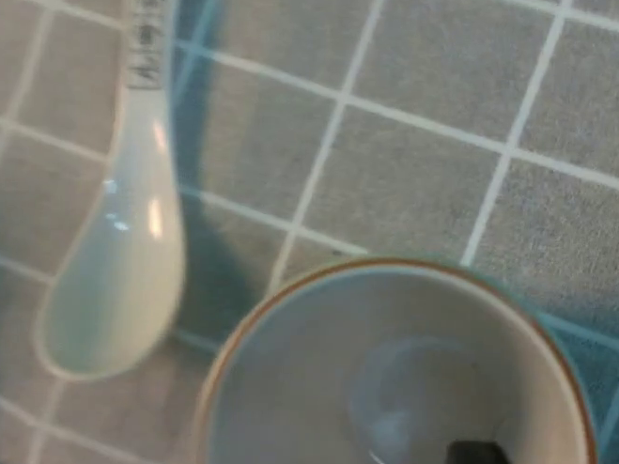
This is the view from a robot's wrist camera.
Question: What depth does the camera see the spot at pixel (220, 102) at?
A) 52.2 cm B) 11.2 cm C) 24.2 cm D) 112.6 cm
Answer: C)

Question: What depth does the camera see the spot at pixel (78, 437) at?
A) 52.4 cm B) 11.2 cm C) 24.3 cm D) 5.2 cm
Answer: C)

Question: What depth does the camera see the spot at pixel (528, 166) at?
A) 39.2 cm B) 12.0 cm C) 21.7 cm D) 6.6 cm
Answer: C)

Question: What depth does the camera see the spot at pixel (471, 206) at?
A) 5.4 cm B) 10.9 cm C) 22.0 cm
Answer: C)

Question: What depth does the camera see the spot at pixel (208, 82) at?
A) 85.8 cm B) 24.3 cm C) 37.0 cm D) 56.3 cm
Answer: B)

